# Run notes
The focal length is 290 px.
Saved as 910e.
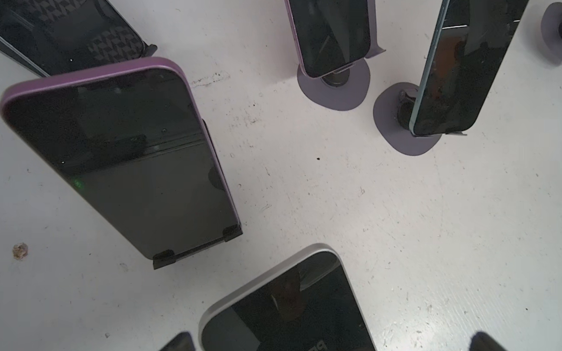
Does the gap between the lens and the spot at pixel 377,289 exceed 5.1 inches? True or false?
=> true
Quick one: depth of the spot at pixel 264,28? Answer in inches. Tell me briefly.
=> Close to 13.8 inches.
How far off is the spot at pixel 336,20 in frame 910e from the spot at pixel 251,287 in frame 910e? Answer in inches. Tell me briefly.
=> Close to 8.6 inches.
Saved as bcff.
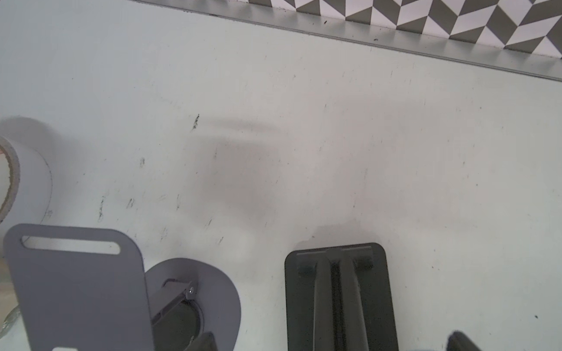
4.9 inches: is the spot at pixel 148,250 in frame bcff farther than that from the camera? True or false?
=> true
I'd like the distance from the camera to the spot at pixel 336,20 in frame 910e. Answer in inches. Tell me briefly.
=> Maybe 9.8 inches.
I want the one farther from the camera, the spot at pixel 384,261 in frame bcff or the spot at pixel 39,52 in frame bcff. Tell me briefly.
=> Probably the spot at pixel 39,52 in frame bcff.
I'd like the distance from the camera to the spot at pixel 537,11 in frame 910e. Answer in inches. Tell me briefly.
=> 15.4 inches.
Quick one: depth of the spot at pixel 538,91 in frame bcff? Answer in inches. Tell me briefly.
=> The spot at pixel 538,91 in frame bcff sits about 8.5 inches away.
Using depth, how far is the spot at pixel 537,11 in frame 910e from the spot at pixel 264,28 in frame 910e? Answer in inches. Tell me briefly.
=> Looks like 16.2 inches.
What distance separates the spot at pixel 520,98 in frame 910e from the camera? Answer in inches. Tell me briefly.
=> Depth: 13.6 inches.
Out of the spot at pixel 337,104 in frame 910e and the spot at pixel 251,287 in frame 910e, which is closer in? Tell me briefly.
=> The closer one is the spot at pixel 251,287 in frame 910e.
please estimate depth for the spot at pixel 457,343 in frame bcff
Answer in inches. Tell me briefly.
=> Estimated at 3.1 inches.
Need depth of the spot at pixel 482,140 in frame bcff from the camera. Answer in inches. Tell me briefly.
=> Depth: 8.4 inches.
